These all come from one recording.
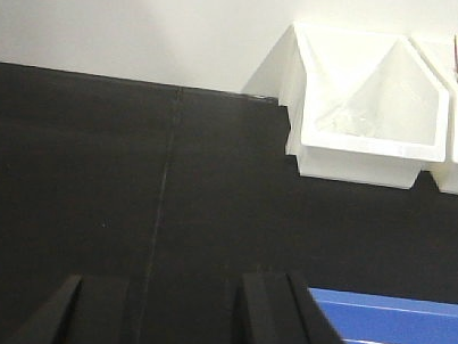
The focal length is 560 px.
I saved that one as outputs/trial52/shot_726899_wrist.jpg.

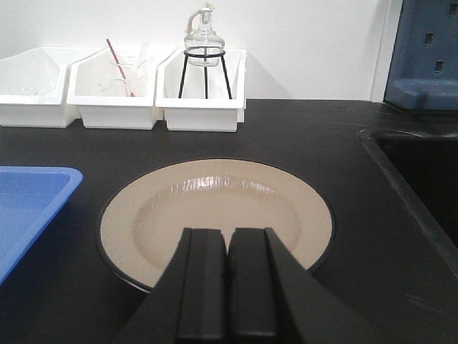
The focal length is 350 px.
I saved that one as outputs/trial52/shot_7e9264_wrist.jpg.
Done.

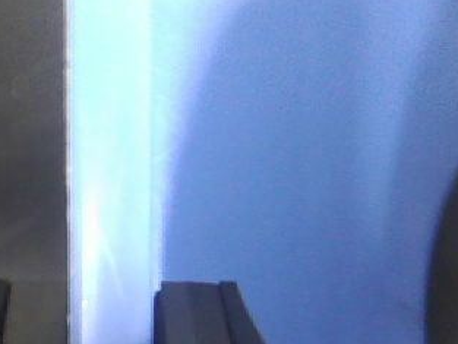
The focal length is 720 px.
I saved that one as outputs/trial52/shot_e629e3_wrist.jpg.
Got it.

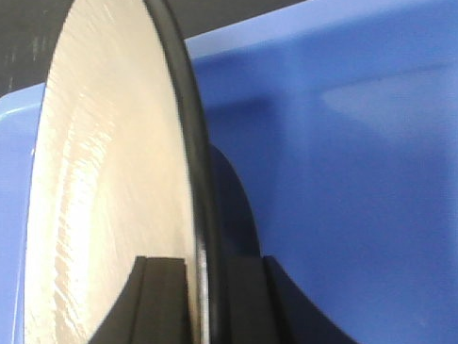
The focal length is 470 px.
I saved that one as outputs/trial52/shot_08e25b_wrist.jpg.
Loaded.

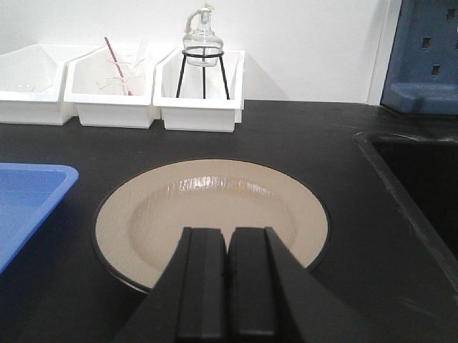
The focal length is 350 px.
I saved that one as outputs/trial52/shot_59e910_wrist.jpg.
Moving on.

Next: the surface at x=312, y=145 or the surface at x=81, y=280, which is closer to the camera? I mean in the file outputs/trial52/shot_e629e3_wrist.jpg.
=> The surface at x=81, y=280.
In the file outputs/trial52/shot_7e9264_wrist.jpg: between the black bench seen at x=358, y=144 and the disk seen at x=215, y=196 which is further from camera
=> The black bench.
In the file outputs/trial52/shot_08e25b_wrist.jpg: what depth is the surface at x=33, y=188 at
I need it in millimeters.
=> 234 mm.
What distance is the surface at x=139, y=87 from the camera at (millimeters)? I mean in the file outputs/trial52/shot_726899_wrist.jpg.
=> 768 mm.
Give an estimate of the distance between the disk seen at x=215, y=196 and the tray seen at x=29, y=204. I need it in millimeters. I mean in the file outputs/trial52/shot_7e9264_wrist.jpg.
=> 230 mm.
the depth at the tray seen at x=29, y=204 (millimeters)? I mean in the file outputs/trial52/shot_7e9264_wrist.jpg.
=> 439 mm.
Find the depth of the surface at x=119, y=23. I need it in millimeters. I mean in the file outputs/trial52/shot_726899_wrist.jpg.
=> 748 mm.
